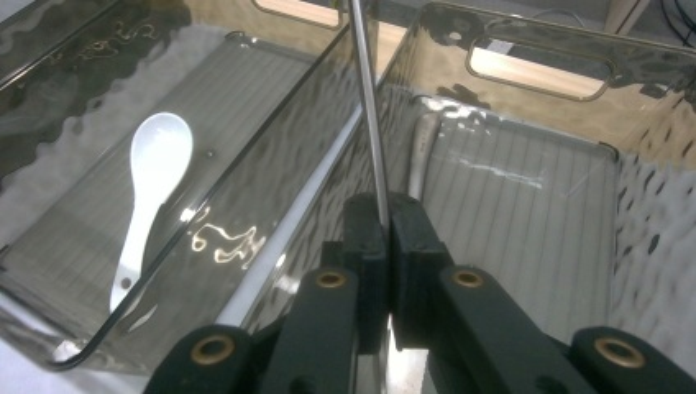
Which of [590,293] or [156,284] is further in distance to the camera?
[590,293]

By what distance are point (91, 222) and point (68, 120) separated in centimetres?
6.8

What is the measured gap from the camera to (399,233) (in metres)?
0.08

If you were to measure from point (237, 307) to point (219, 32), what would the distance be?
24.7 centimetres

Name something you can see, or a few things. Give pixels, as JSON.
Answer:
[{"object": "metal rod", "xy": [368, 99]}]

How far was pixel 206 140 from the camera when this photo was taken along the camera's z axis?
0.866 feet

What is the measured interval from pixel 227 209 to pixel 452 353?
0.12 m

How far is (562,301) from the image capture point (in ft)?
0.64

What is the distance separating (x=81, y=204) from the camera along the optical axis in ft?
0.79

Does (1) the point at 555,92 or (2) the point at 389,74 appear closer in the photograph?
(2) the point at 389,74

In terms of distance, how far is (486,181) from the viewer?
238 mm

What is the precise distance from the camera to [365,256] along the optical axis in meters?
0.08

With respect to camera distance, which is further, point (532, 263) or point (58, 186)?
point (58, 186)

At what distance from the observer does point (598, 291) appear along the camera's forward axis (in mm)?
197

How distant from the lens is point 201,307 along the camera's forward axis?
0.17 m

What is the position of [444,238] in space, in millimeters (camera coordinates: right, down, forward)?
(59, 25, 218)

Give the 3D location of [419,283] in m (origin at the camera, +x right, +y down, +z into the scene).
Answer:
(0.015, 0.018, 0.075)

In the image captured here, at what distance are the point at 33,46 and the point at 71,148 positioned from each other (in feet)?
0.23
